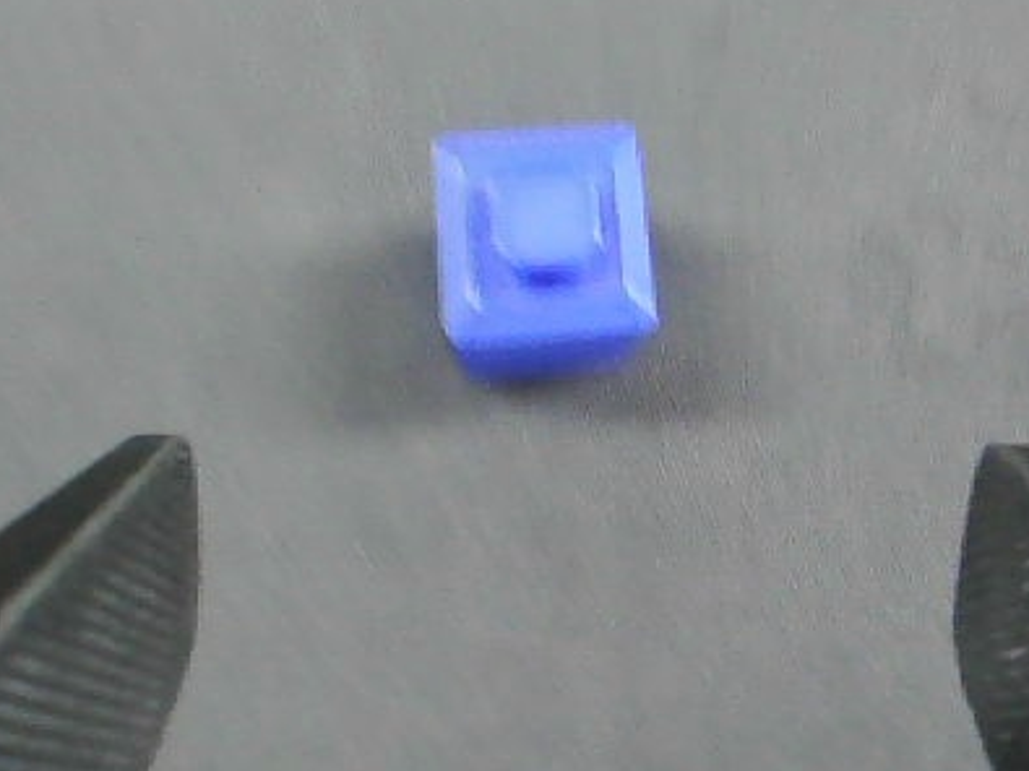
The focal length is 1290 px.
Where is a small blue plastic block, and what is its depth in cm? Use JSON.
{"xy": [545, 243], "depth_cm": 26.5}
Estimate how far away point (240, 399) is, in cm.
33.9
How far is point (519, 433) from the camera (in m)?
0.341
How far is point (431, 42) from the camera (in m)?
0.360
